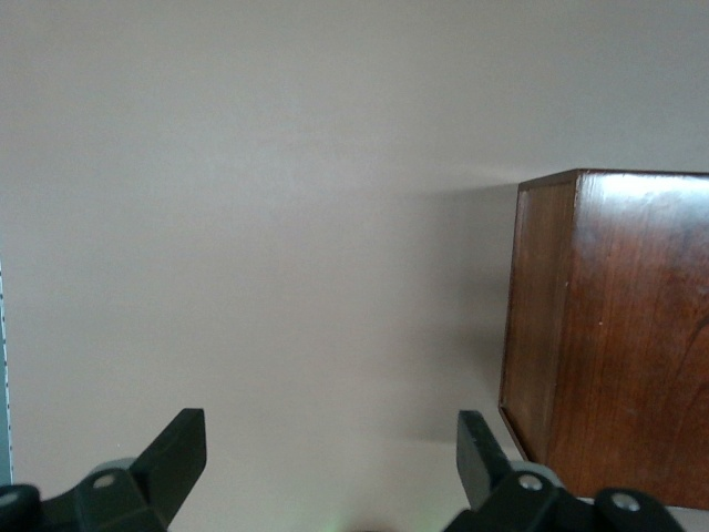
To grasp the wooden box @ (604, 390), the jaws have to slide right.
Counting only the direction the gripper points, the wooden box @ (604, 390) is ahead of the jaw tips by 265 mm.
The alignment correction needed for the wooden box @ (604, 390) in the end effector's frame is 261 mm right and 84 mm down.
